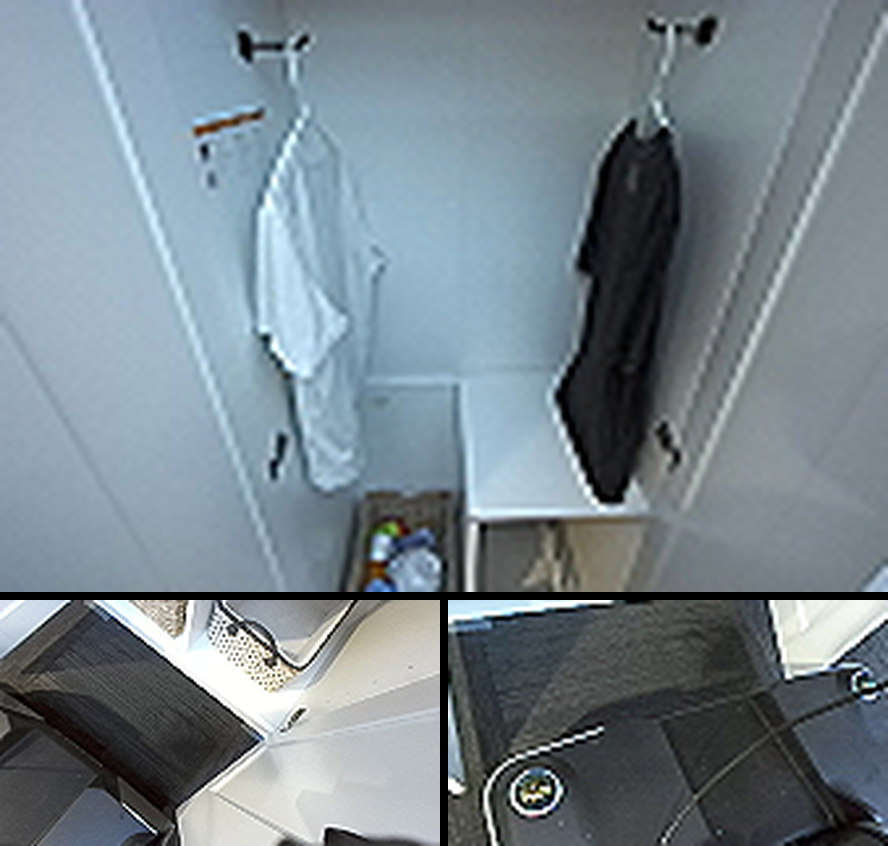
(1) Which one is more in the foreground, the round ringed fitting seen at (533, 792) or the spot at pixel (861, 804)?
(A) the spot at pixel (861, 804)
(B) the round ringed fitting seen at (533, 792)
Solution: (B) the round ringed fitting seen at (533, 792)
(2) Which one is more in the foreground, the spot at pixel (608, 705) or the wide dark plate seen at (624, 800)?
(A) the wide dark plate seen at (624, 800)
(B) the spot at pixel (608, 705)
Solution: (A) the wide dark plate seen at (624, 800)
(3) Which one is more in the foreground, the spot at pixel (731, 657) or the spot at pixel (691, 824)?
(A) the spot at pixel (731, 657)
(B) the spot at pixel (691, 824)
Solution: (B) the spot at pixel (691, 824)
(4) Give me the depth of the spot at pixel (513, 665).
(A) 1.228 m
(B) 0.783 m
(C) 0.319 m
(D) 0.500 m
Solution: (B) 0.783 m
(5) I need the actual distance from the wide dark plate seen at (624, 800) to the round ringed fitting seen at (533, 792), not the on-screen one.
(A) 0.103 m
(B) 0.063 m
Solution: (A) 0.103 m
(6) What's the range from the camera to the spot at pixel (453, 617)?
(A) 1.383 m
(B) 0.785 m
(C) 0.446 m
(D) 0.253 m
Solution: (B) 0.785 m
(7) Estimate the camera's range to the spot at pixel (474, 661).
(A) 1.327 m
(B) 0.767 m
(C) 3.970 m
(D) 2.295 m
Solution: (B) 0.767 m
